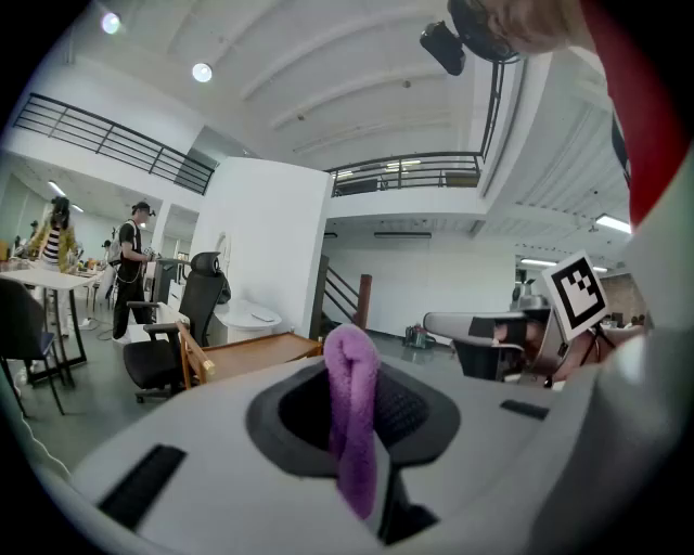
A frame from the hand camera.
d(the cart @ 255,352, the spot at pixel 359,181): 3.30m
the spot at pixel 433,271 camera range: 3.22m
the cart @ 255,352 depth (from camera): 0.65m
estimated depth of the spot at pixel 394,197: 2.42m
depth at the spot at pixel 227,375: 0.43m
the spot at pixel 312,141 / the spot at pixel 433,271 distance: 5.42m
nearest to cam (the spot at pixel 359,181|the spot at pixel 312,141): the spot at pixel 359,181
